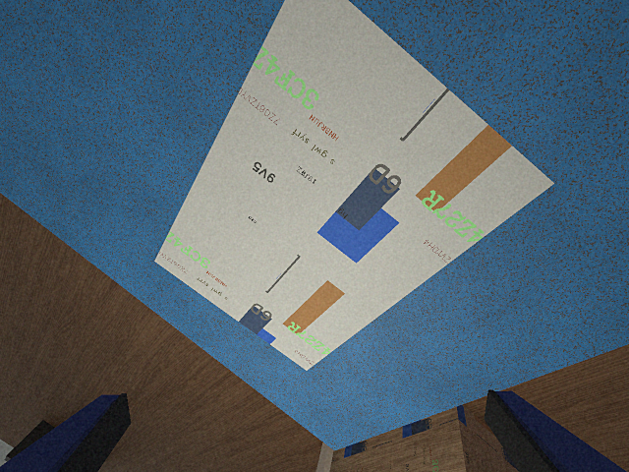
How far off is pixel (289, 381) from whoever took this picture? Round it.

38 centimeters.

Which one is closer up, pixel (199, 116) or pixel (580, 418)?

Pixel (199, 116).

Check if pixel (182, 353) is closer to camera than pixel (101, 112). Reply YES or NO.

NO.

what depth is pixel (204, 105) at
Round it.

24 centimeters.

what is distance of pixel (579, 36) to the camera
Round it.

17 centimeters.

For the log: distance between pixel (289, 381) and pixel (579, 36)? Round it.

39 centimeters.

